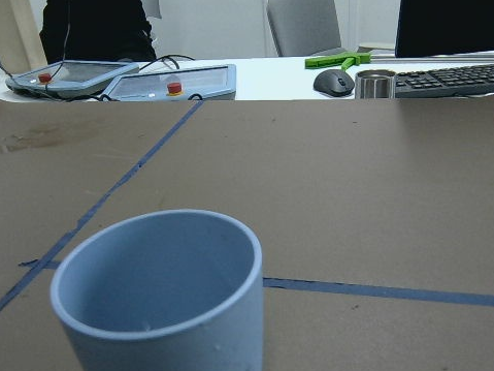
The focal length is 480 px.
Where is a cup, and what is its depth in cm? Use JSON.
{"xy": [157, 298], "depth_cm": 22.7}
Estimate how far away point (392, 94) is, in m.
0.674
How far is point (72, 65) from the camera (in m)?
1.313
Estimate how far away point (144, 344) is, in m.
0.147
